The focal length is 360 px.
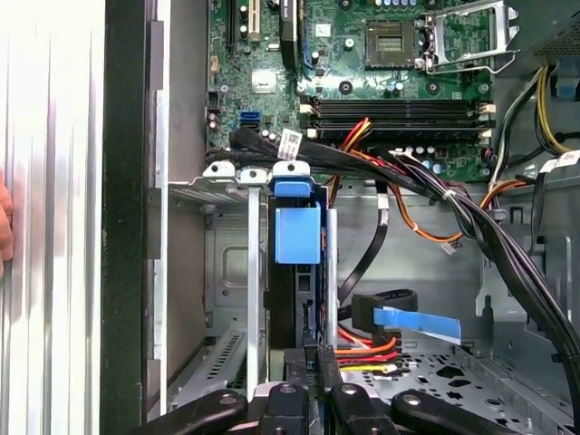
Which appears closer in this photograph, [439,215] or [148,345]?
[148,345]

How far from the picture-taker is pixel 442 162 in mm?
305

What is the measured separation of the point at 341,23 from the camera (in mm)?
311

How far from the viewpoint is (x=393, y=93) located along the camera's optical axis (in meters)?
0.308

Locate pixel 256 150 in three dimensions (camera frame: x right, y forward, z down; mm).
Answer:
(-22, 254, -50)

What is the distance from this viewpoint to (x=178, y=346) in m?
0.232

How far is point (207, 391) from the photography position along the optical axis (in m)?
0.197

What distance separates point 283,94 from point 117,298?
0.223 meters

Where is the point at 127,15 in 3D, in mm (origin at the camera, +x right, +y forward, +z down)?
(-70, 155, -90)

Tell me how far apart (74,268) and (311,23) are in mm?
309

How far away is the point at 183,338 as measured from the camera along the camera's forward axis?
0.806 ft

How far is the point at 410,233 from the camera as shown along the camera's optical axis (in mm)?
323

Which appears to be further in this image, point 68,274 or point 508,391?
point 68,274

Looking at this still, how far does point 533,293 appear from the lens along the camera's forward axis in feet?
0.642

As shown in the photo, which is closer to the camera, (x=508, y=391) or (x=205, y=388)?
(x=205, y=388)

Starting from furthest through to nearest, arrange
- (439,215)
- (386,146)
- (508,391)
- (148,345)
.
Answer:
(439,215)
(386,146)
(508,391)
(148,345)

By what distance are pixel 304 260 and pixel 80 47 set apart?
0.322m

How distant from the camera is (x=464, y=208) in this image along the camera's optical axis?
0.236m

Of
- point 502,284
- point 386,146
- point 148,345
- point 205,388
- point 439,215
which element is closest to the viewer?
point 148,345

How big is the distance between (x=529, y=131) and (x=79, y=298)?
431 mm

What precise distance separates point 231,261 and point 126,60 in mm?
199

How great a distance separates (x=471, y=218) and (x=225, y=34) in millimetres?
251

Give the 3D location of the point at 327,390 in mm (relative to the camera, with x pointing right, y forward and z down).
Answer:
(13, 114, 54)
